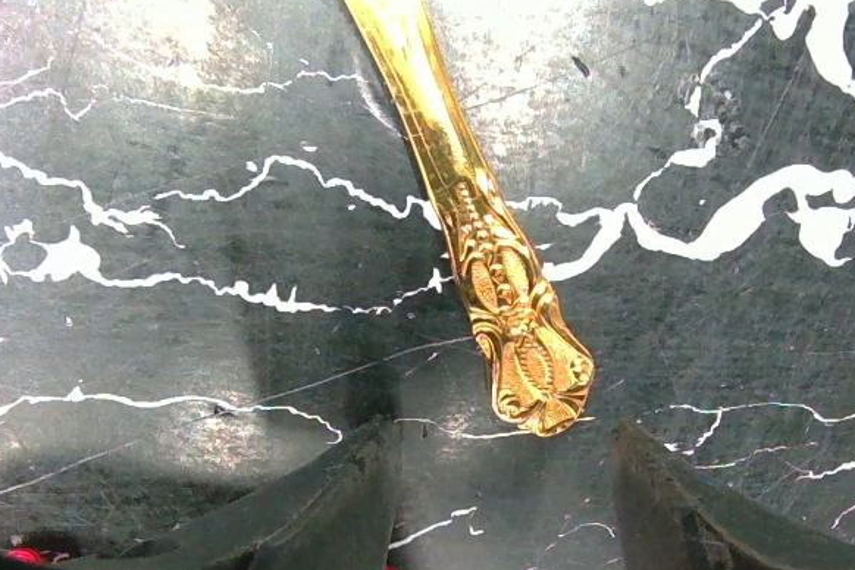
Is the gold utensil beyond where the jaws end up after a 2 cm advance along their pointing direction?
No.

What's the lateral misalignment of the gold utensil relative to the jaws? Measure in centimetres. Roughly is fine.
1 cm right.

